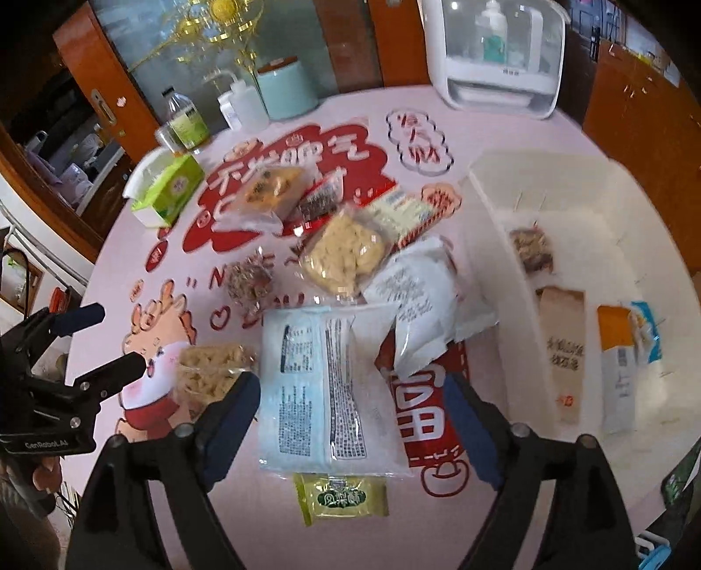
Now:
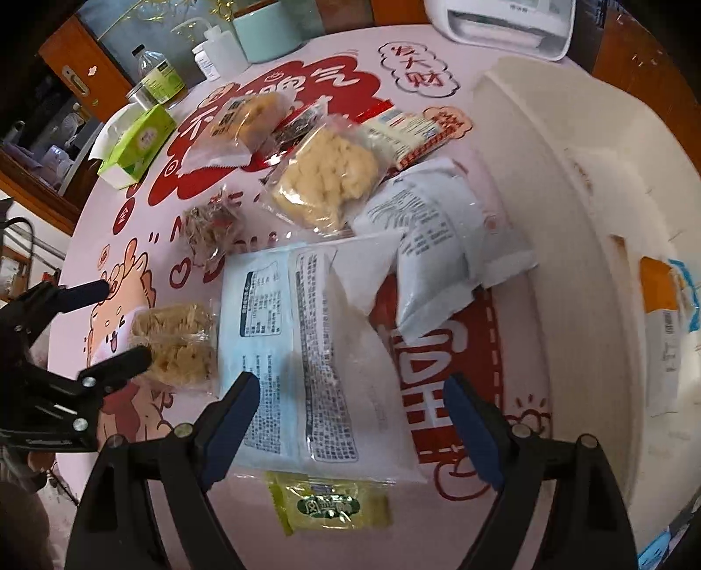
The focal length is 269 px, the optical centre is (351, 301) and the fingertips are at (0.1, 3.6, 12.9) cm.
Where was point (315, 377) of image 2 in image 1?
[338, 401]
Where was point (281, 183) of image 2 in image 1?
[312, 259]
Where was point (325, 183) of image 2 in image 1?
[344, 261]
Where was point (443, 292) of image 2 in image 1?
[426, 345]
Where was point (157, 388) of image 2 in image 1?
[196, 408]
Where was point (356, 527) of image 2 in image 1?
[362, 514]
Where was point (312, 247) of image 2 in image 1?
[337, 312]
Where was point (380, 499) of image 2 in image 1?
[380, 492]
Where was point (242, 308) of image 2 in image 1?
[282, 352]
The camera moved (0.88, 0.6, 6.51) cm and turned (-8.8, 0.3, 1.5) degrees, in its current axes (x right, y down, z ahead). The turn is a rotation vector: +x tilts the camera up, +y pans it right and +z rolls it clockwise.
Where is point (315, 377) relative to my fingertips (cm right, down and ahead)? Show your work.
In image 1: (338, 401)
Lens distortion: small
Without the rotation = (338, 401) rotated by (8.8, -0.3, -1.5) degrees = (339, 357)
Shift in x = 339 − 315 = 24 px
Pixels from centre = 339 − 351 = -12 px
Depth = (focal length × move right − pixels from centre × move ahead) / shift = (269 × 0.88 − (-12) × 6.51) / 24 = (236.72 − (-78.12)) / 24 = 314.84 / 24 = 13.1 cm
Right of the camera = (x − centre x) × depth / focal length = (315 − 351) × 13.1 / 269 = -1.8 cm
Down from the camera = (y − centre y) × depth / focal length = (377 − 301) × 13.1 / 269 = 3.7 cm
From the fingertips = (right, down, depth) − fingertips = (-1.8, 3.7, 13.1) − (0.1, 3.6, 12.9) = (-1.9, 0.1, 0.2) cm
Is that point where the fingertips would close? yes
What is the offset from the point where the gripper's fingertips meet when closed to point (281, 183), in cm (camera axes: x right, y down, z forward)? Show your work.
In image 1: (312, 259)
Lens distortion: too large to triangulate
Depth by eye ≈ 16.0 cm
Right of the camera ≈ -4.5 cm
Down from the camera ≈ -7.8 cm
From the fingertips = (right, down, depth) − fingertips = (-4.5, -7.8, 16.0) − (0.1, 3.6, 12.9) = (-4.6, -11.4, 3.1) cm
Is that point where the fingertips would close? no
